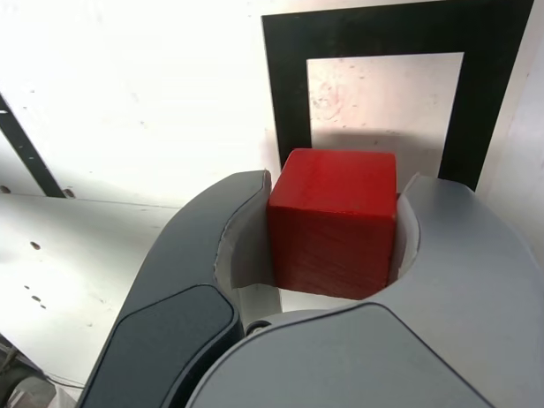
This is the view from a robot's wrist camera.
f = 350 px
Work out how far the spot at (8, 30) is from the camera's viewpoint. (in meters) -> Roughly 0.178 m
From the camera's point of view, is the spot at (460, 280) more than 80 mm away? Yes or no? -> No
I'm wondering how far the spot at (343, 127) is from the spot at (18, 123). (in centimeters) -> Roughly 20.5 cm
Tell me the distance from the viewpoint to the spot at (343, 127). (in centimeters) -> Roughly 16.5 cm
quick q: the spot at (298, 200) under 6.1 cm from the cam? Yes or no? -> No
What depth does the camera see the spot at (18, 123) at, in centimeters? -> Roughly 21.9 cm
